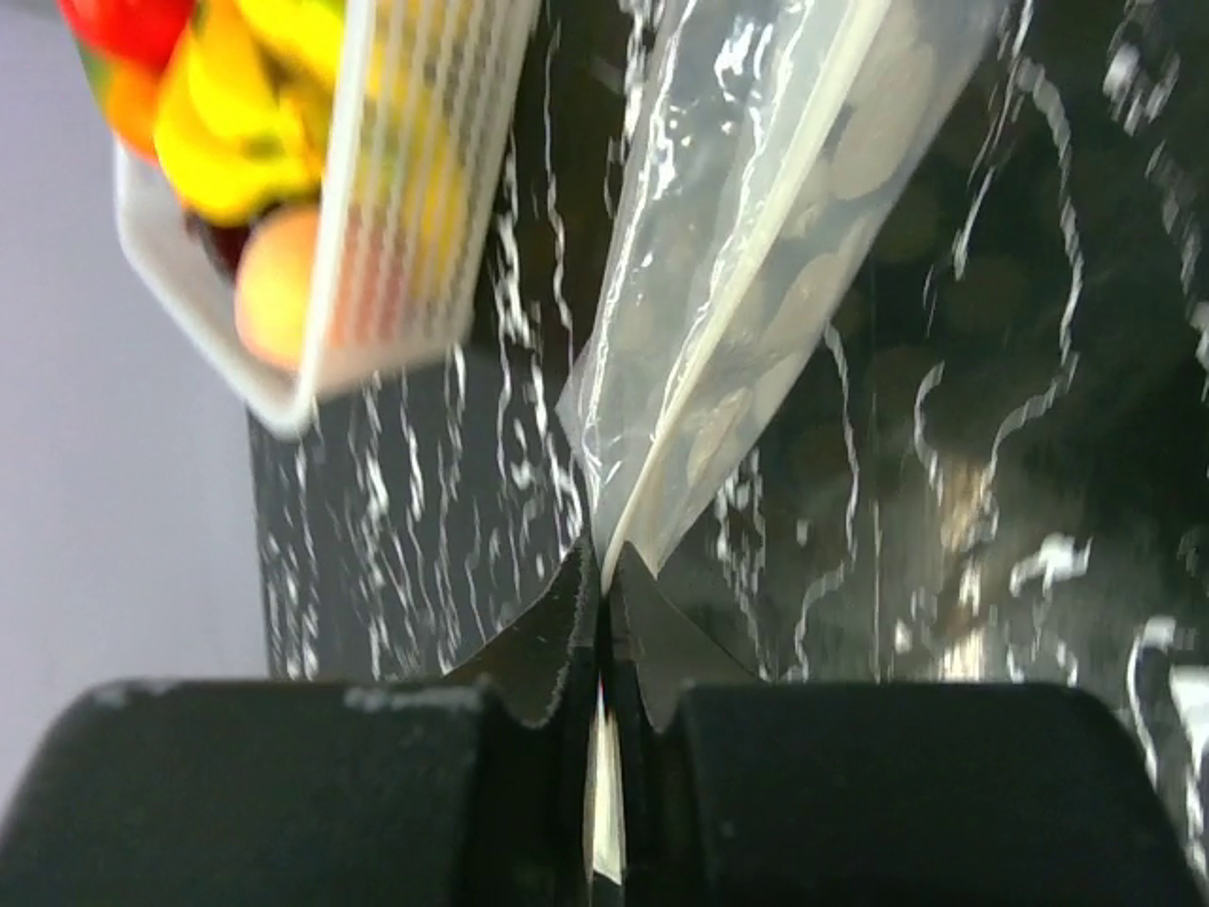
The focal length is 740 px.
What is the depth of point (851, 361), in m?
0.250
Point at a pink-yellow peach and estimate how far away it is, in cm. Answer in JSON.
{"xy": [280, 284], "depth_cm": 32.0}
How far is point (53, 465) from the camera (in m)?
0.597
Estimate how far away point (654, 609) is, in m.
0.107
